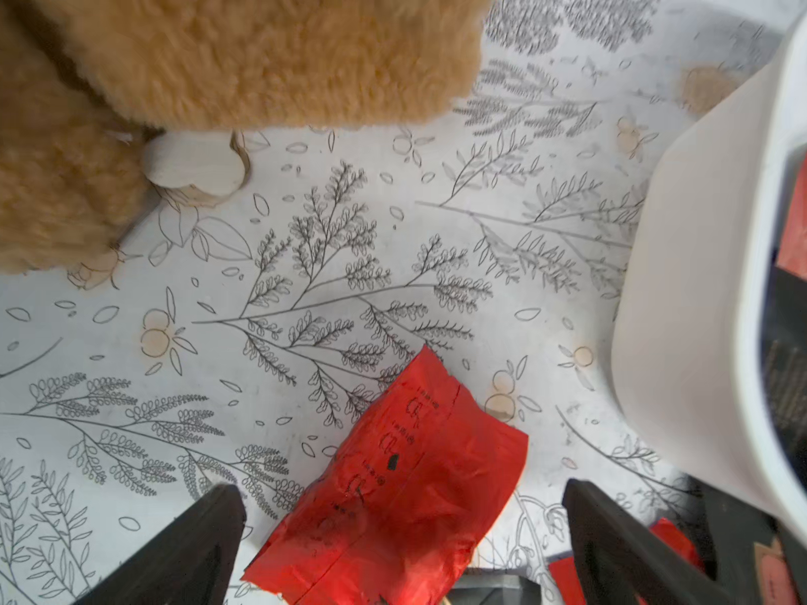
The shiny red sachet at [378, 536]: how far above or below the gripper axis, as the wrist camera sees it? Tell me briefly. Jog 21 millimeters down.
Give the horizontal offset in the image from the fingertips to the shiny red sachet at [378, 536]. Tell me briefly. Roughly 5 millimeters left for the shiny red sachet at [378, 536].
